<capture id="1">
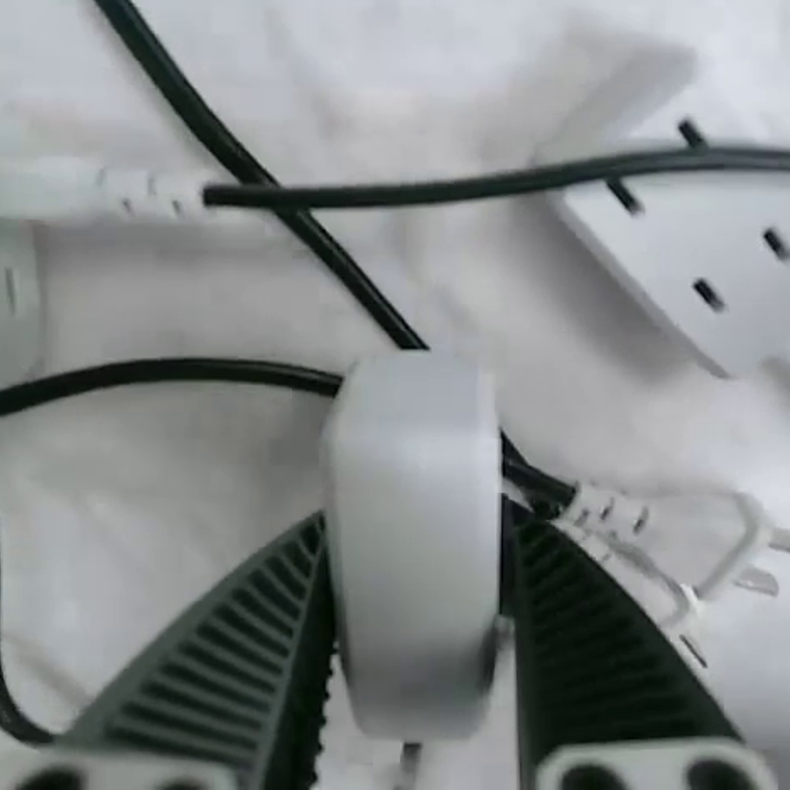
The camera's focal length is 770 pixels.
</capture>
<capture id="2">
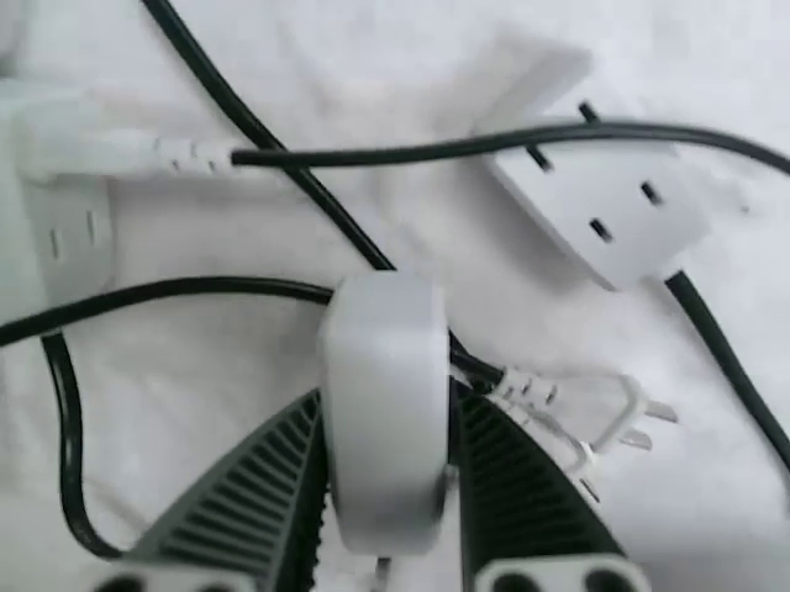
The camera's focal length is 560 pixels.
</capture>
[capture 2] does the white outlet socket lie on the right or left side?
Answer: Right.
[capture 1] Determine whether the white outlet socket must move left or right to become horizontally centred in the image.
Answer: Left.
